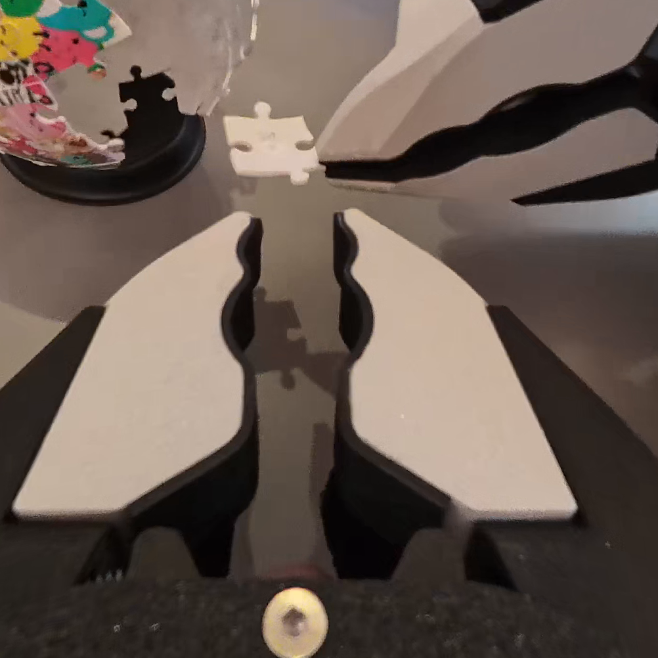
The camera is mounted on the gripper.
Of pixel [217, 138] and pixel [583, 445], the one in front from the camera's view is pixel [583, 445].
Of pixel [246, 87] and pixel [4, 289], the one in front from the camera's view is pixel [4, 289].
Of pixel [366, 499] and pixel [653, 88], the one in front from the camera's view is pixel [366, 499].
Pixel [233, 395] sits 0.079 m from the camera.
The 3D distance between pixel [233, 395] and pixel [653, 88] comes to 0.142 m.
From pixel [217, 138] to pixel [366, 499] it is 0.211 m.
